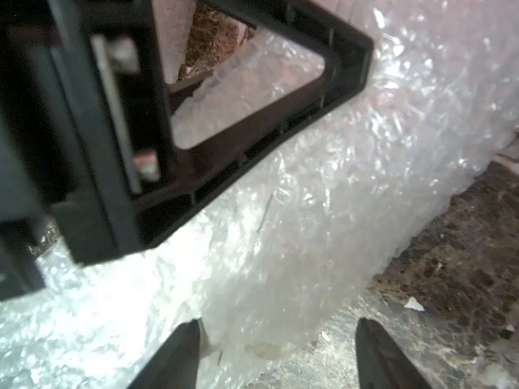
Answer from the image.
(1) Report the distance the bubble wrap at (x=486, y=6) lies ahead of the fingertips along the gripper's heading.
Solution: approx. 0.029 m
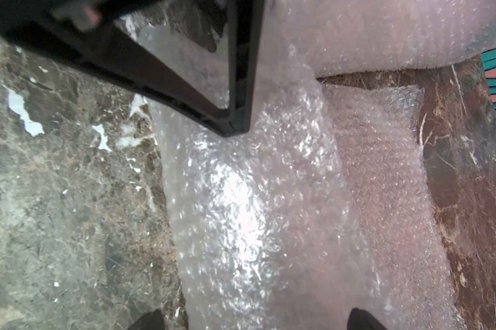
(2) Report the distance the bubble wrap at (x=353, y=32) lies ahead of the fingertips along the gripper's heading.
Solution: approx. 0.137 m
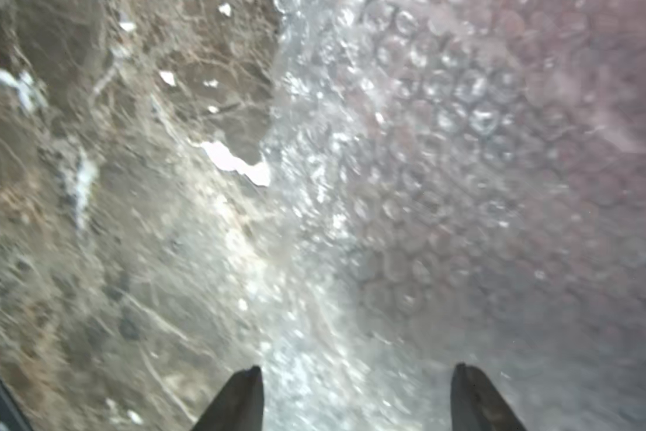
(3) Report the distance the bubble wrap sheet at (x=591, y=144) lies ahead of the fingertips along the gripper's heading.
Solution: approx. 0.058 m
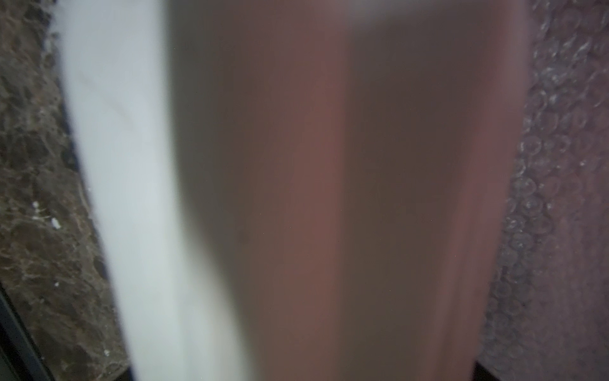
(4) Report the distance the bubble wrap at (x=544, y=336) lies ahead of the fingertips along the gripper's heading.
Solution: approx. 0.024 m
